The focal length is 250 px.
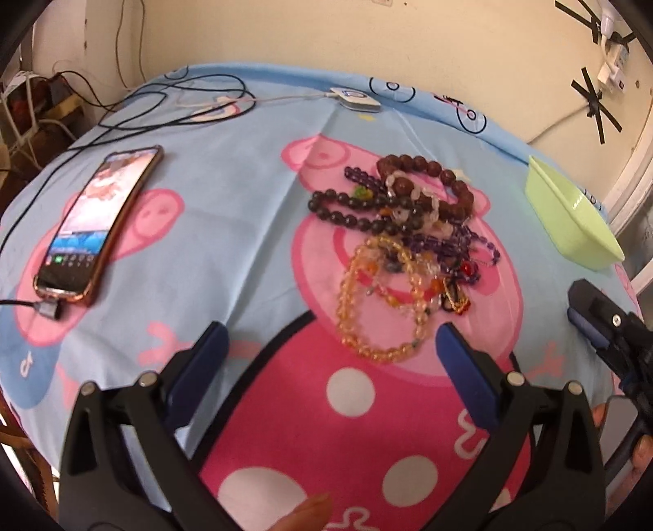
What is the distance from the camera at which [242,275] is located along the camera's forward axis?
13.1cm

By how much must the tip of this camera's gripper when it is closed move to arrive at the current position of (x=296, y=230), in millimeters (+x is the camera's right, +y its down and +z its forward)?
(-20, -53, 26)

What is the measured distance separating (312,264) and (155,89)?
507 millimetres

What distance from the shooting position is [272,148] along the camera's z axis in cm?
21.3

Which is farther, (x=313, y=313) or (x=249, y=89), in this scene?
(x=249, y=89)

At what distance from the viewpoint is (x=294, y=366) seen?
0.355ft

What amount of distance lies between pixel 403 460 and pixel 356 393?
43 millimetres

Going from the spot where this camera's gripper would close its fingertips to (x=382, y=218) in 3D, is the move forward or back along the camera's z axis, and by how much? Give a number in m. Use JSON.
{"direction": "forward", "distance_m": 0.042}

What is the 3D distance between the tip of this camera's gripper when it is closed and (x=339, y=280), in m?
0.026

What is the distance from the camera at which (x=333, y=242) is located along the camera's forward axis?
15.6cm

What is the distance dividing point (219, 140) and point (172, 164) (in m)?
0.055

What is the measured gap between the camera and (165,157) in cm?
18.9

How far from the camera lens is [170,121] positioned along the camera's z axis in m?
0.235

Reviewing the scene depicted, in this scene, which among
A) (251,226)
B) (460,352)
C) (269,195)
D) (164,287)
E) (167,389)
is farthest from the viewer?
(269,195)

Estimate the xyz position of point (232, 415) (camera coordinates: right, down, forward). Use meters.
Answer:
(-0.043, 0.068, 0.089)

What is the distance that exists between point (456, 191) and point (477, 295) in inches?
4.46

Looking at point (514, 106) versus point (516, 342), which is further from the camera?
point (514, 106)

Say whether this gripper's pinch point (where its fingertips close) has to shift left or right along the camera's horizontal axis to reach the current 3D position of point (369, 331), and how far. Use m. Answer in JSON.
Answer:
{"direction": "right", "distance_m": 0.021}

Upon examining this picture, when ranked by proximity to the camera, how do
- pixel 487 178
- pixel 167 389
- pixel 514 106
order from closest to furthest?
pixel 167 389 → pixel 487 178 → pixel 514 106

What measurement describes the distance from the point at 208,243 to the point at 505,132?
1.718 ft

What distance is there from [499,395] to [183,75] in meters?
0.629

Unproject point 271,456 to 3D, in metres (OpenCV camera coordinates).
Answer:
(-0.025, 0.084, 0.081)

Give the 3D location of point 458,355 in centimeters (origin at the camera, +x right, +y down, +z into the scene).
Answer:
(5.2, 3.9, 8.7)

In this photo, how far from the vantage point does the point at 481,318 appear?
0.137 metres

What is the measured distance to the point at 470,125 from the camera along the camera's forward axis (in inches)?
14.04

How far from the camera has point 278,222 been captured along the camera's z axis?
15.8 cm

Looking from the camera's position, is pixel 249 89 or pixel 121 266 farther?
pixel 249 89
